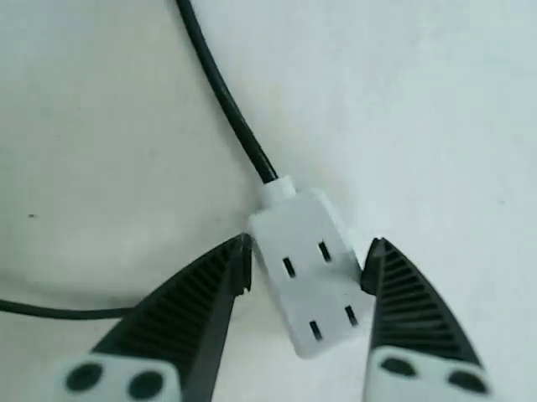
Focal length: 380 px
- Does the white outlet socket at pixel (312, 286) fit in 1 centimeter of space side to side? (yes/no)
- no
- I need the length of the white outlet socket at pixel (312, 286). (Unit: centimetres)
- ~5.7 centimeters
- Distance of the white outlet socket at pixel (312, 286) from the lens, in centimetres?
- ~12.4 centimeters
